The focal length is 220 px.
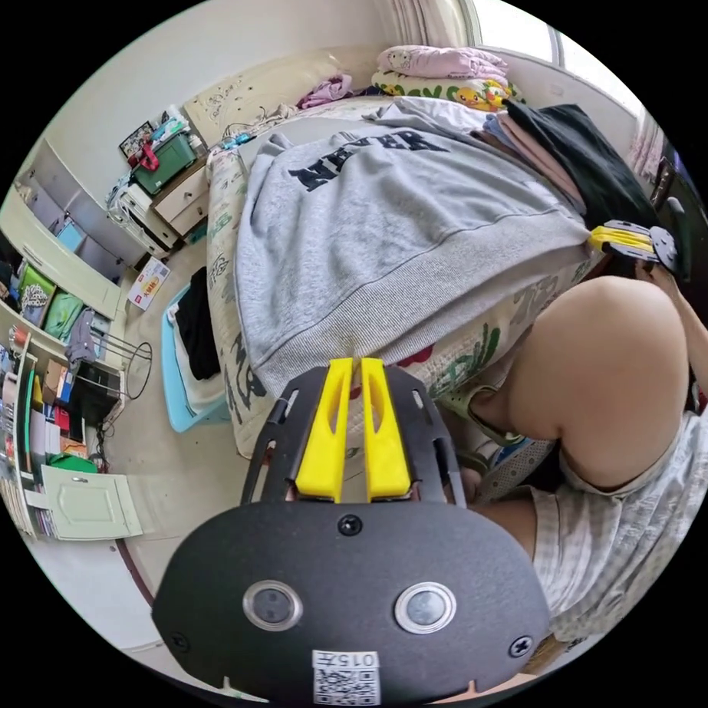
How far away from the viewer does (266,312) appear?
8.76 inches

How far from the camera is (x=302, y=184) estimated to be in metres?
0.32

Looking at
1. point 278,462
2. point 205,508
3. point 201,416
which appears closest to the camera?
point 278,462

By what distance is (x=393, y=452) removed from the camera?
0.07m

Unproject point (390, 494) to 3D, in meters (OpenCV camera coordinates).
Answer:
(0.011, 0.044, 0.059)

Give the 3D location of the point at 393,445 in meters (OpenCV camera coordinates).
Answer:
(0.014, 0.033, 0.073)

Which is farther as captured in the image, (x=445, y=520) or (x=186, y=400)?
(x=186, y=400)

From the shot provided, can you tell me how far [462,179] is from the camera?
250mm

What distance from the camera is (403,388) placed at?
0.322 feet

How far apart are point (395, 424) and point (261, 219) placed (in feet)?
1.21

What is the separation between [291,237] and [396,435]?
11.33 inches

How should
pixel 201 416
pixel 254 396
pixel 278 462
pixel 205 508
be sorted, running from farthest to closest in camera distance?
1. pixel 205 508
2. pixel 201 416
3. pixel 254 396
4. pixel 278 462

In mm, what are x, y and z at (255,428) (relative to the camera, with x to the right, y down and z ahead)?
(-107, 80, 211)

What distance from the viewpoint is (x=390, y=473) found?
0.06 m

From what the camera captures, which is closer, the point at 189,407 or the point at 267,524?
the point at 267,524

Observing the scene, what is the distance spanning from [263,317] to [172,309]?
72.3 centimetres

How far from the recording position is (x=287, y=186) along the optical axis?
1.053 ft

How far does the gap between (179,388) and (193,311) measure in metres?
0.25

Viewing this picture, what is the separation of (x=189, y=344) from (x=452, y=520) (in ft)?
2.45

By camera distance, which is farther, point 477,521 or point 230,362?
point 230,362

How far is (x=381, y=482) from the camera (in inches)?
2.39

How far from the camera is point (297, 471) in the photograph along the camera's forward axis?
2.54 inches
